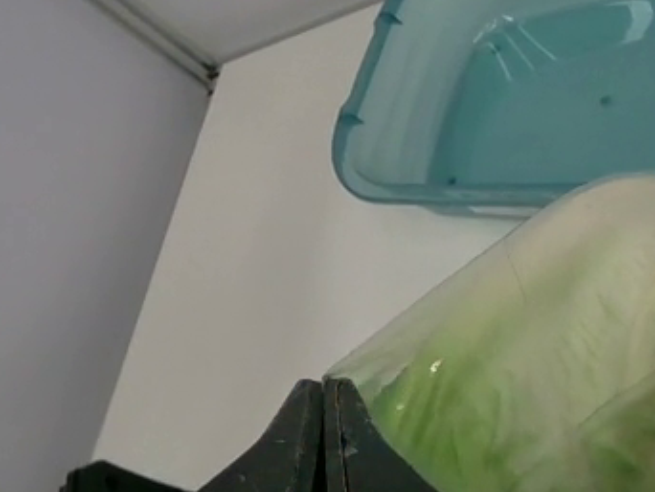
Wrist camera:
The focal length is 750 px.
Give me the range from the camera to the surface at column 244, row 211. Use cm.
80.1 cm
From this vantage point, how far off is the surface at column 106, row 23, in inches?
36.9 in
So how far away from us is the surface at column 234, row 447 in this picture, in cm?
64.7 cm
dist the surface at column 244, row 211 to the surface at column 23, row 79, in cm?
29.8 cm
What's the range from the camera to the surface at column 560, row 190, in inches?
17.6 in
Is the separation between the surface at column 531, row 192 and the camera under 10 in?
no
